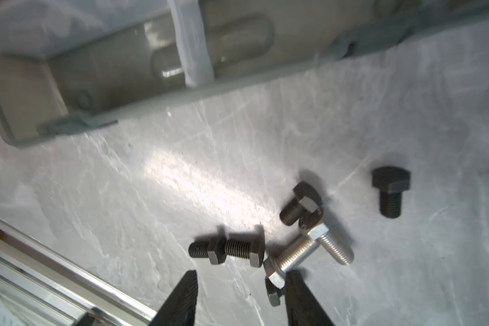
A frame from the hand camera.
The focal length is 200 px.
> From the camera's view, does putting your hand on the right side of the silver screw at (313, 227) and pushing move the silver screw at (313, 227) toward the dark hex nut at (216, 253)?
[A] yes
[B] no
A
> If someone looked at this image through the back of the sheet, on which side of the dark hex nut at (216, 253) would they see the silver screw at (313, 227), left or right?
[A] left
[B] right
A
